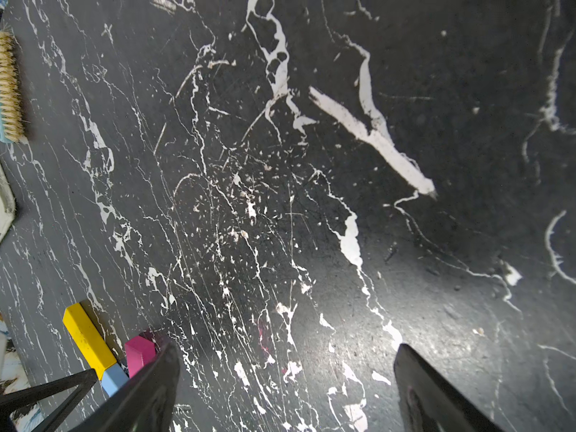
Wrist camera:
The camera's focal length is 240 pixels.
Operator: How far away from the fingertips is the yellow bar? (in mm)
Robot: 314
Operator: Identify whether the magenta wooden block is left or right of the gripper in the image.
Robot: left
Operator: Would moving the gripper 50 mm in its pointing direction leave it still before the magenta wooden block?
Robot: Yes.
